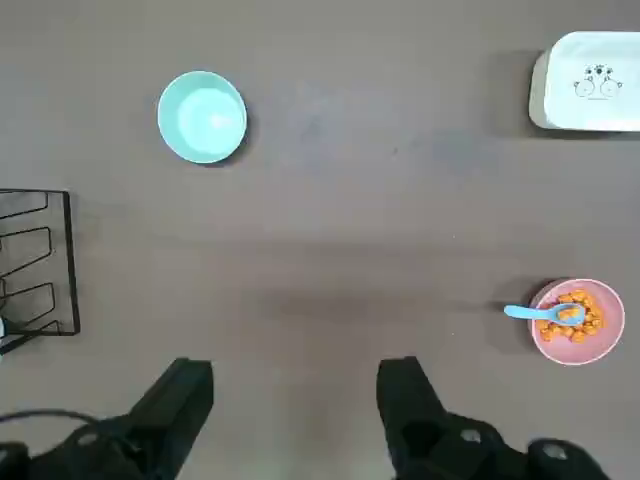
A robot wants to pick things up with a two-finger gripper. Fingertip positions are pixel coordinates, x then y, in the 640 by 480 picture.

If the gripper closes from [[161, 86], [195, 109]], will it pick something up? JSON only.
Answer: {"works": true}

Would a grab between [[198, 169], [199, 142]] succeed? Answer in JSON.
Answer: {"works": true}

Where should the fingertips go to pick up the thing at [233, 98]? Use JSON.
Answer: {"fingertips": [[216, 96], [225, 72]]}

